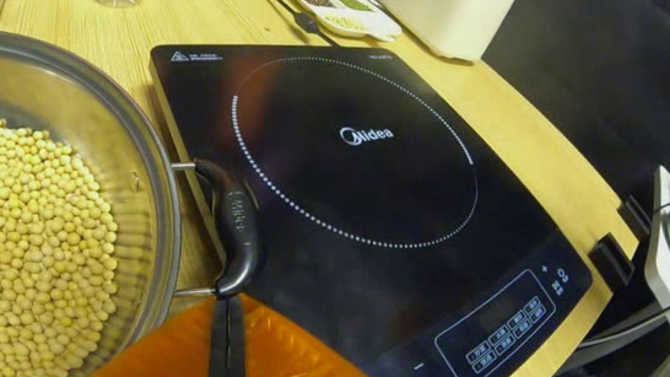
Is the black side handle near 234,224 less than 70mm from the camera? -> No
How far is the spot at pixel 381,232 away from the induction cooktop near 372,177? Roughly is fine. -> 46mm
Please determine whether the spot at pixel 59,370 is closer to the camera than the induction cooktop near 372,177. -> Yes
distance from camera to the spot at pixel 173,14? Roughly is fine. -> 392mm
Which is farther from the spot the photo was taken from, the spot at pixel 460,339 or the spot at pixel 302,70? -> The spot at pixel 302,70
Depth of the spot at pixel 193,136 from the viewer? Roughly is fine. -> 218mm
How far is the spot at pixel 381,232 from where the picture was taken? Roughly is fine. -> 231mm
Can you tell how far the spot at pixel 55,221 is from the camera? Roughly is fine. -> 178mm
